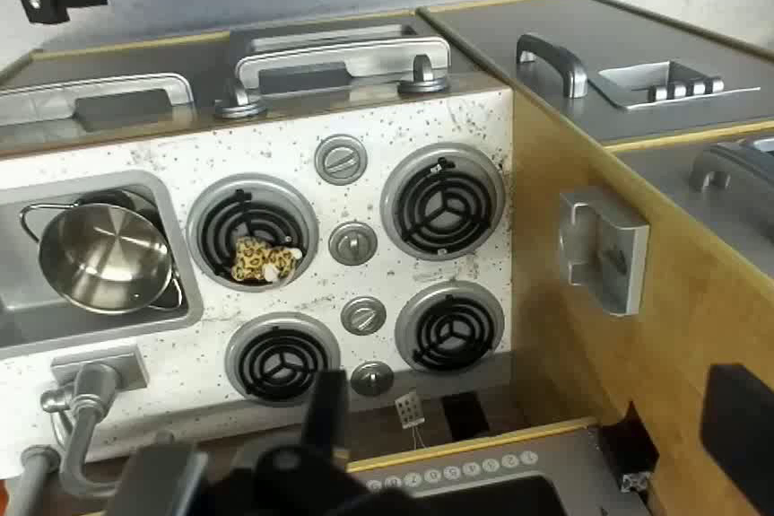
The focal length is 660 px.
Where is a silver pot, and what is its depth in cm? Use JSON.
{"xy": [103, 258], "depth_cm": 68.5}
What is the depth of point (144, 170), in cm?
63.4
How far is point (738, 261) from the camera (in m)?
0.331
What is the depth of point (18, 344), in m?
0.710
